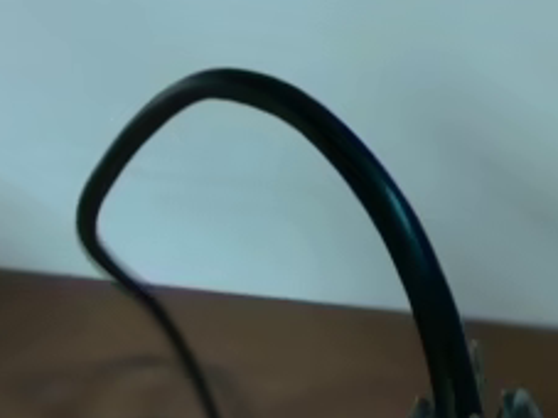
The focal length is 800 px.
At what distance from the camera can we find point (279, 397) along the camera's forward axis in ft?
2.142

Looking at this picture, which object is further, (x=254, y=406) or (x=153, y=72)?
(x=254, y=406)

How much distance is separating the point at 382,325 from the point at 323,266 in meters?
0.078

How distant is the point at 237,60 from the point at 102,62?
0.087m

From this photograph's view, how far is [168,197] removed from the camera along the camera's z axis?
632 millimetres

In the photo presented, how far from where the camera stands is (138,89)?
0.553m

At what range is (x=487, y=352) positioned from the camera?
0.668 m

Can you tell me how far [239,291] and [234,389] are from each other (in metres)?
0.090

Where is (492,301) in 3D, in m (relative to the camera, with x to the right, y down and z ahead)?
(0.184, 0.080, 0.670)

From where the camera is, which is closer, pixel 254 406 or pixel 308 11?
pixel 308 11

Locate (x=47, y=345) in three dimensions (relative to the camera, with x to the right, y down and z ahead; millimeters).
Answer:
(-178, 109, 695)

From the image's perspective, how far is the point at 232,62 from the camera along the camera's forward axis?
0.523 metres

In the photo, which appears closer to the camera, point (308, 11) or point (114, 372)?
point (308, 11)

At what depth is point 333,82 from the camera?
1.706 ft

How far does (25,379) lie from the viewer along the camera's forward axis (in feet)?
2.218

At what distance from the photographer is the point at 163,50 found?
524mm

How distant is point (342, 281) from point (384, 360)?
7.5 centimetres

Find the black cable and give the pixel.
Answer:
(411, 252)
